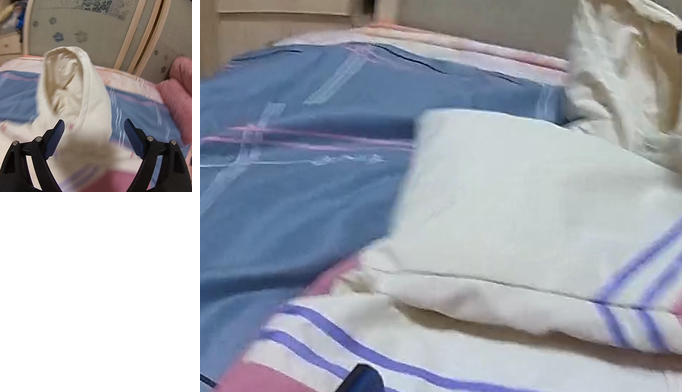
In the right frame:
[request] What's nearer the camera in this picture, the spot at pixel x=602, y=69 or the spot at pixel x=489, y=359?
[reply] the spot at pixel x=489, y=359
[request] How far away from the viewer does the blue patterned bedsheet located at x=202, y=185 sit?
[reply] about 14.9 inches
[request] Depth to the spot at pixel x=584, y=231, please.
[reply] about 10.5 inches
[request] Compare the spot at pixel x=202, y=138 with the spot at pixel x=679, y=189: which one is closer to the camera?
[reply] the spot at pixel x=679, y=189
